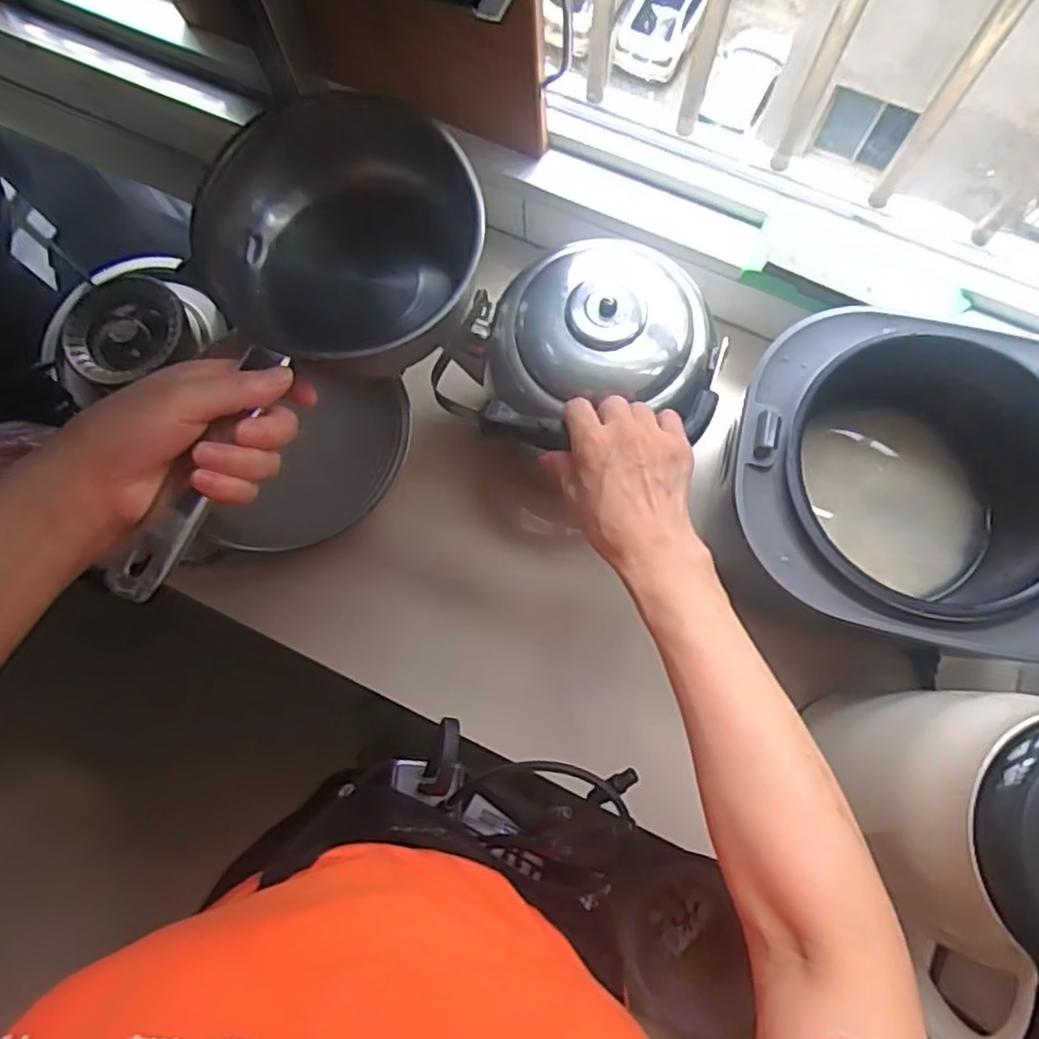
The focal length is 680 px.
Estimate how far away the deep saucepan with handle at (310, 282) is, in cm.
37.1
